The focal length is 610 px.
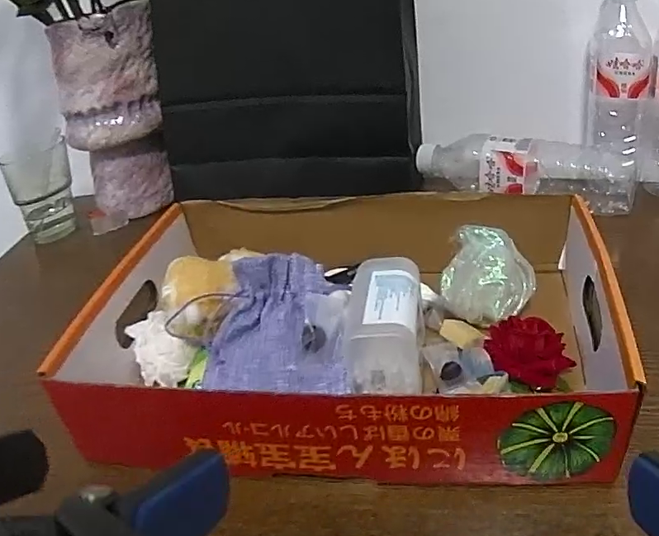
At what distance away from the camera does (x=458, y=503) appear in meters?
0.302

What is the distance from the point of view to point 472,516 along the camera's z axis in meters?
0.293

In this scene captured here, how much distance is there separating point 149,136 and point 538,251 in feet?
1.445

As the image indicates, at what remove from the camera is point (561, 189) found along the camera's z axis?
0.560 m

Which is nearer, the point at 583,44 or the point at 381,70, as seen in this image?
the point at 381,70

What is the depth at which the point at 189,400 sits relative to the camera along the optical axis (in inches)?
12.09

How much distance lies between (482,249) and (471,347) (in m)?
0.076

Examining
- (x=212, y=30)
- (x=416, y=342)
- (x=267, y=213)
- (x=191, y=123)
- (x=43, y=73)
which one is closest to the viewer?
(x=416, y=342)

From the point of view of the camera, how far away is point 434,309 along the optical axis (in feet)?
1.397

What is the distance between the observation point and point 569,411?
0.267m

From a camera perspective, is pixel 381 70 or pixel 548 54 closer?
pixel 381 70

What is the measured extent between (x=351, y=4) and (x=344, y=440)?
387 mm

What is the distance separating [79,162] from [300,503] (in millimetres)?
612

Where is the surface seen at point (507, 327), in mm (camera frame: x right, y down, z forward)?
(111, 37, 372)

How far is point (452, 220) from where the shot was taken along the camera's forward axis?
475 millimetres

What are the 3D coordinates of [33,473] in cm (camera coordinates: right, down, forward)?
(-9.2, 5.9, 16.3)

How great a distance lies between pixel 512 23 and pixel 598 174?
0.189m

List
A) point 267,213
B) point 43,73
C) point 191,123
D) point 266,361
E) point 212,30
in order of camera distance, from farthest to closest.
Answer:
point 43,73 > point 191,123 > point 212,30 > point 267,213 > point 266,361

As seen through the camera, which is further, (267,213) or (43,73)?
(43,73)

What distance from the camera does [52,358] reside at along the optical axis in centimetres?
34.1

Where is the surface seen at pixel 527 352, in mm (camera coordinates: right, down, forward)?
(119, 51, 354)

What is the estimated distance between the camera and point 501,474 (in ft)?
0.979

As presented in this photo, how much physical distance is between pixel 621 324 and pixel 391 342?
4.94 inches
